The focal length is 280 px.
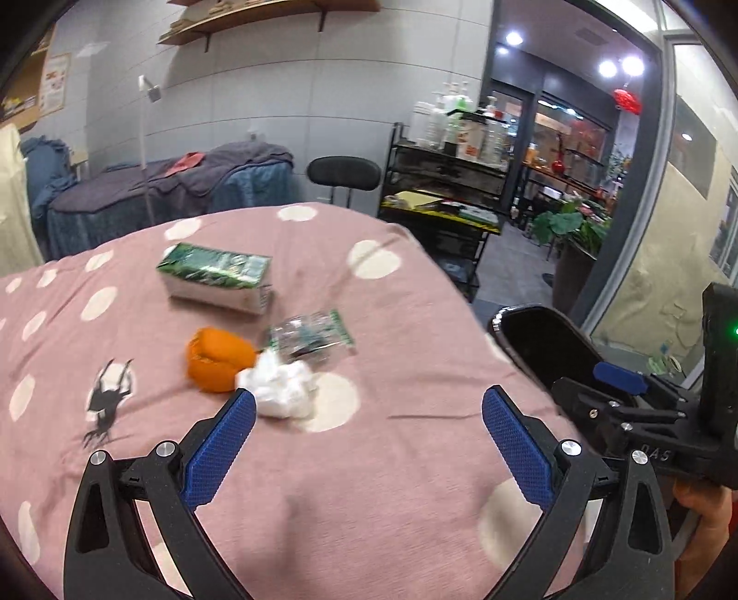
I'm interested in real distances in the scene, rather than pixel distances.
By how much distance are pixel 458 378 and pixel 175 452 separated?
0.659 ft

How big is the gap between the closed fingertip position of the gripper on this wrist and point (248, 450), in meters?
0.10

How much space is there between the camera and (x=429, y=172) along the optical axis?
0.72 metres

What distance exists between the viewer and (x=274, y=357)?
0.667 feet

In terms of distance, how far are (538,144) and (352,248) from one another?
4.45 metres

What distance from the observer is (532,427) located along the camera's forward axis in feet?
0.25

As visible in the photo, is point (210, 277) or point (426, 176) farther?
point (426, 176)

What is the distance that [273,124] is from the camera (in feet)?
3.63

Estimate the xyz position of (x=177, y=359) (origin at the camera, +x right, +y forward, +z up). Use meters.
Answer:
(-0.173, 0.210, -0.044)

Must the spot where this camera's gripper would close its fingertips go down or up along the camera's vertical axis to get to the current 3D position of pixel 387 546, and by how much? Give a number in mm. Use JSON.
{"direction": "down", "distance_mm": 88}

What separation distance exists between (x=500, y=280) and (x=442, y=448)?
2.30 m

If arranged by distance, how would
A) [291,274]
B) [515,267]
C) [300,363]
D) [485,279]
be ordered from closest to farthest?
[300,363]
[291,274]
[485,279]
[515,267]

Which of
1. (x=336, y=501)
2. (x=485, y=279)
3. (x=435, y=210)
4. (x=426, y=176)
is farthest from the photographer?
(x=485, y=279)

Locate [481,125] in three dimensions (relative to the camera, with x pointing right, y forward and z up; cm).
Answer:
(30.2, 60.8, 49.9)

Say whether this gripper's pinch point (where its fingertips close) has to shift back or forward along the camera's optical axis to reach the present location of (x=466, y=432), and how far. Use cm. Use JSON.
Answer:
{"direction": "forward", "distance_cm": 4.3}

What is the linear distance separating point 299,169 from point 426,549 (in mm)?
1439

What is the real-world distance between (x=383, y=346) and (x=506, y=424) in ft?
0.60

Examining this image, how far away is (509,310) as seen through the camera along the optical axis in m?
0.41

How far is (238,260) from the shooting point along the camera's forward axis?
25.5 cm

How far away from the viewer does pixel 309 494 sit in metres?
0.14

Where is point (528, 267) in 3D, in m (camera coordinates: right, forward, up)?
(1.588, 2.521, 0.422)

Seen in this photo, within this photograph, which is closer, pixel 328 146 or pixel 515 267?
pixel 328 146

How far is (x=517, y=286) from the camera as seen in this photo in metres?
2.15

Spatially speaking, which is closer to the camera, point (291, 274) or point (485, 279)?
point (291, 274)

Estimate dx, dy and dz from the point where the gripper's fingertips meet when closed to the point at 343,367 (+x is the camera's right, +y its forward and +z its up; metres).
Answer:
(-0.024, 0.126, -0.018)

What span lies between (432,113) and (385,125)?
1.307ft

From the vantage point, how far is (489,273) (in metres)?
2.26
